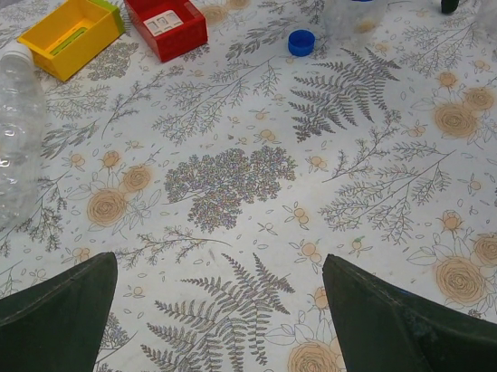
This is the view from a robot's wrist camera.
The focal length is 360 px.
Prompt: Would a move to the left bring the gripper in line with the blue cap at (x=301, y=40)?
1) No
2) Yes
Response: 1)

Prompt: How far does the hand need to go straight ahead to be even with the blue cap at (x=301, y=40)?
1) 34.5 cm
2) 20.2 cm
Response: 1)

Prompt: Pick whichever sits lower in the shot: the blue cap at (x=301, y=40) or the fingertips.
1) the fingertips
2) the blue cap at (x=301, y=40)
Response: 1)

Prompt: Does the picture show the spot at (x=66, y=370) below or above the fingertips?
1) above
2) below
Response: 2)

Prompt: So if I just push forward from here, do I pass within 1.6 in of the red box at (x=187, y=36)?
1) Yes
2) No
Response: 2)

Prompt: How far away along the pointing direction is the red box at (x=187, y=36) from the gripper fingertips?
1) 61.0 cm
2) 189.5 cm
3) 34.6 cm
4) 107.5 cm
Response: 3)

